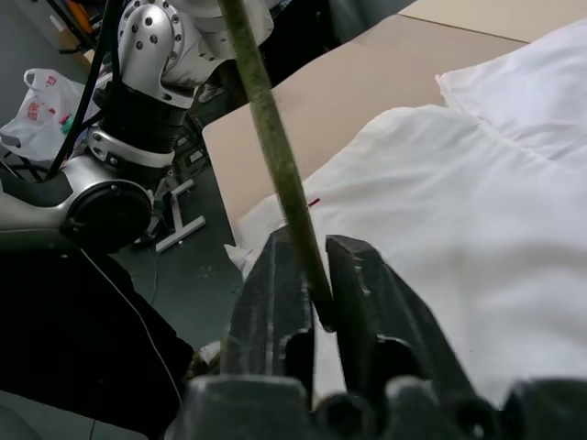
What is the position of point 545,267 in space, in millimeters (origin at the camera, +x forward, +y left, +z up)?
(213, -151, -28)

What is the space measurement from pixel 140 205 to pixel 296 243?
26.8 cm

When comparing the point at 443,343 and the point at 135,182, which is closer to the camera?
the point at 443,343

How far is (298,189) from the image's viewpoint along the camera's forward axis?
0.07 metres

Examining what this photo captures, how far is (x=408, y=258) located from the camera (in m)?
0.27

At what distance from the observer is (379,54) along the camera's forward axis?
0.53 meters

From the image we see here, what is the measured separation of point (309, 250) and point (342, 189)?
28.7 cm

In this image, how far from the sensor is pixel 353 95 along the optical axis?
1.571ft

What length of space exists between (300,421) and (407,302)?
0.03 m

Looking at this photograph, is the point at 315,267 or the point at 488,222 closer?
the point at 315,267

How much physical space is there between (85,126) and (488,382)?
0.32 meters

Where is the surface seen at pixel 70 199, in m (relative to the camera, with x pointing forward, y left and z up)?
(0.278, 0.169, 0.016)

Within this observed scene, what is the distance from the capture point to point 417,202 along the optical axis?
29.8cm

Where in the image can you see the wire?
(265, 137)

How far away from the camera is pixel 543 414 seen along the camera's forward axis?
0.149 feet

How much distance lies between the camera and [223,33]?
0.25 meters

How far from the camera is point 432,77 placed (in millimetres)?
420

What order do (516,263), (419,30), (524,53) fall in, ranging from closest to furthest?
(516,263), (524,53), (419,30)
